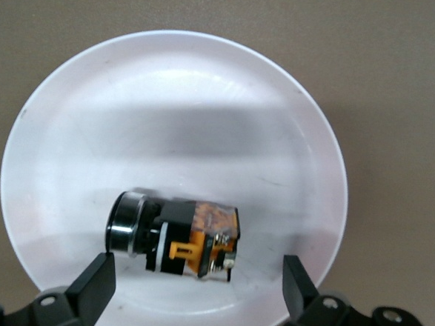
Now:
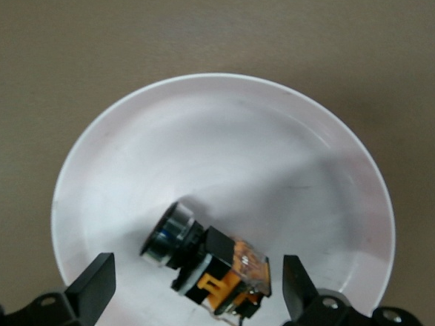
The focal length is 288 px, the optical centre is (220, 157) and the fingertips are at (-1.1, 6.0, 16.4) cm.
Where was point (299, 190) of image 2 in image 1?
[269, 185]
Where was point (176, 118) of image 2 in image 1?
[181, 76]
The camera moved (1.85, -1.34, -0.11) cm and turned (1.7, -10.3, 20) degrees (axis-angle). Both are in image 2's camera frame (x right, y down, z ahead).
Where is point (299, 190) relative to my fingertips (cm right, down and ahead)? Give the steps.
In image 1: (269, 185)
Lens distortion: small
Corrected for the turn = (269, 185) rotated by (-1.7, 10.3, -20) degrees = (332, 166)
Parallax in x = 332 - 299 = 33 px
Pixels from centre = 332 - 220 = 112 px
Depth = (focal length * move right - pixels from centre * move ahead) / parallax = (288 * 1.85 - 112 * (-0.11)) / 33 = (532.8 - (-12.32)) / 33 = 545.12 / 33 = 16.5 cm
Right of the camera = (x - centre x) * depth / focal length = (299 - 220) * 16.5 / 288 = 4.5 cm
Down from the camera = (y - centre y) * depth / focal length = (190 - 157) * 16.5 / 288 = 1.9 cm
From the fingertips = (right, down, depth) - fingertips = (4.5, 1.9, 16.5) - (-1.1, 6.0, 16.4) = (5.6, -4.1, 0.1) cm
Between the fingers? no
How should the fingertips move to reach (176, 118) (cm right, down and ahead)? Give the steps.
In image 1: (181, 76)
Lens distortion: small
Corrected for the turn = (181, 76) rotated by (-1.7, 10.3, -20) degrees = (209, 95)
Parallax in x = 209 - 176 = 33 px
Pixels from centre = 209 - 220 = -11 px
Depth = (focal length * move right - pixels from centre * move ahead) / parallax = (288 * 1.85 - (-11) * (-0.11)) / 33 = (532.8 - 1.21) / 33 = 531.59 / 33 = 16.1 cm
Right of the camera = (x - centre x) * depth / focal length = (176 - 220) * 16.1 / 288 = -2.5 cm
Down from the camera = (y - centre y) * depth / focal length = (118 - 157) * 16.1 / 288 = -2.2 cm
From the fingertips = (right, down, depth) - fingertips = (-2.5, -2.2, 16.1) - (-1.1, 6.0, 16.4) = (-1.4, -8.2, -0.3) cm
Between the fingers? no
